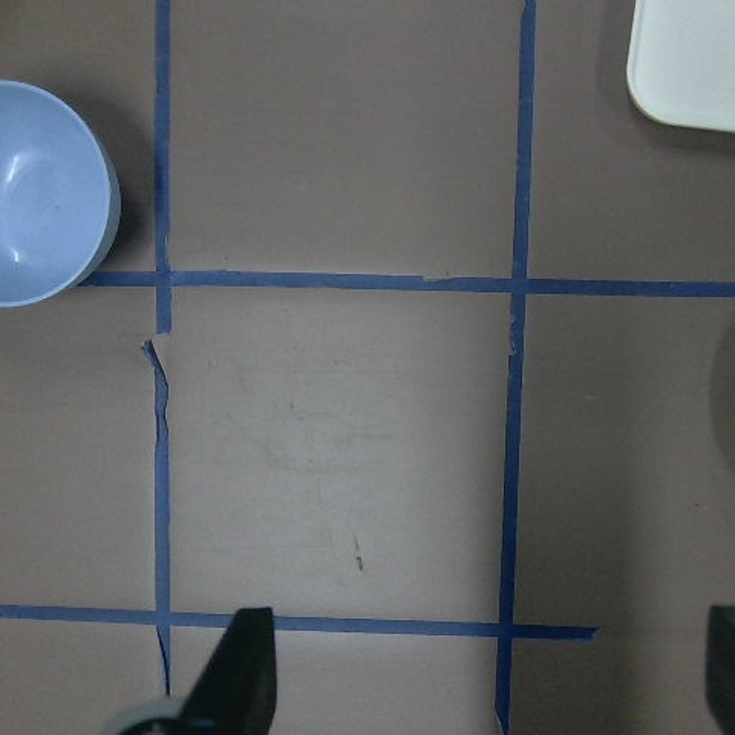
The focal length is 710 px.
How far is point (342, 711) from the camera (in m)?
0.499
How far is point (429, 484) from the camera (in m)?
0.486
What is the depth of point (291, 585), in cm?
49.3
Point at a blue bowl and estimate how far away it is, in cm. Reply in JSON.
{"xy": [20, 190], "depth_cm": 46.7}
